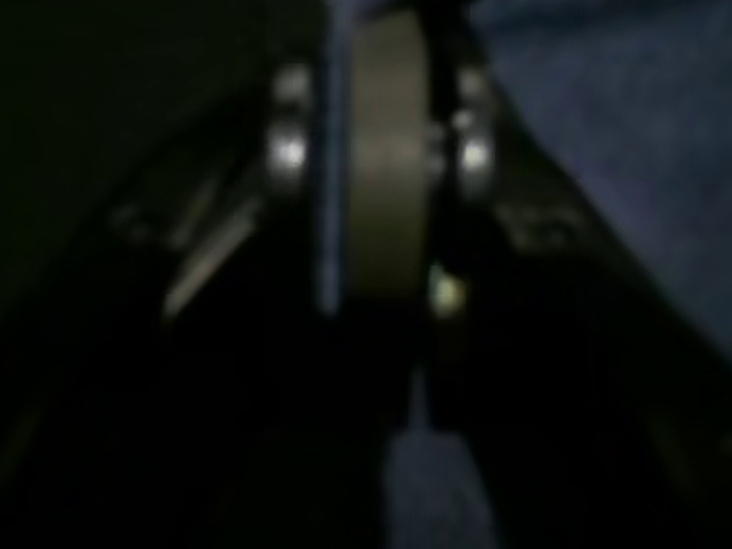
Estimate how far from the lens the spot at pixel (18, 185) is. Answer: It's roughly 15.6 inches from the lens.
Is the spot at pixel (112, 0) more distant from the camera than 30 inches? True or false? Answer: false
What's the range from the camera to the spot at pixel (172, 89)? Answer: That's 15.6 inches.
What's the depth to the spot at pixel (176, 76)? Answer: 15.7 inches or so.
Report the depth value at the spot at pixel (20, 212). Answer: Roughly 15.3 inches from the viewpoint.
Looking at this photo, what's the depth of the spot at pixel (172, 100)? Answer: It's roughly 15.5 inches from the lens.
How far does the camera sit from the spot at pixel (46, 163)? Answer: Around 15.6 inches.
